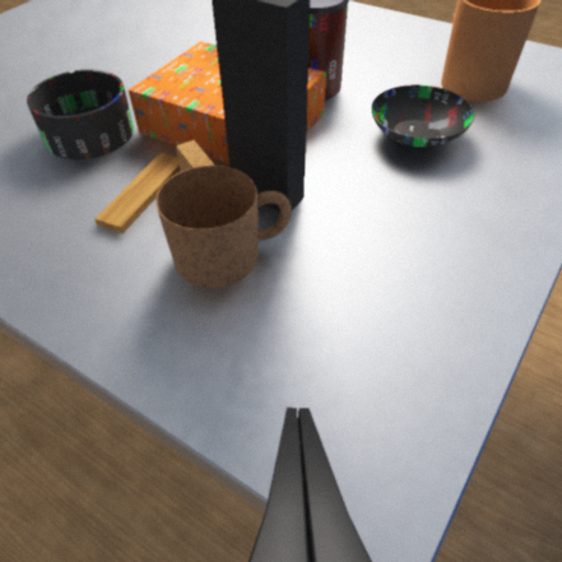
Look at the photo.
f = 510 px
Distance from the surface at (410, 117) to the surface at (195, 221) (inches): 12.0 in
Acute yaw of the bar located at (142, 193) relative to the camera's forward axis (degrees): 25 degrees
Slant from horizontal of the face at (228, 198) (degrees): 88 degrees
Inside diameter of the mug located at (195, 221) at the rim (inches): 3.2 in
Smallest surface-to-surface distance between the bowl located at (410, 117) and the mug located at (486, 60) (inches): 1.8 in
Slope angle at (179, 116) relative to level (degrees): 90 degrees
